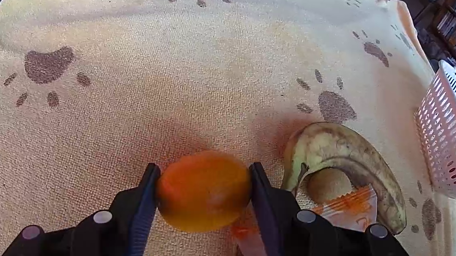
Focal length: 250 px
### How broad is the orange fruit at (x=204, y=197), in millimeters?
Just about 41 mm.

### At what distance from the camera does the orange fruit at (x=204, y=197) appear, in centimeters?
Estimated at 9.8 cm.

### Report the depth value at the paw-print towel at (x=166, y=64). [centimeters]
The paw-print towel at (x=166, y=64) sits about 18.2 cm away.

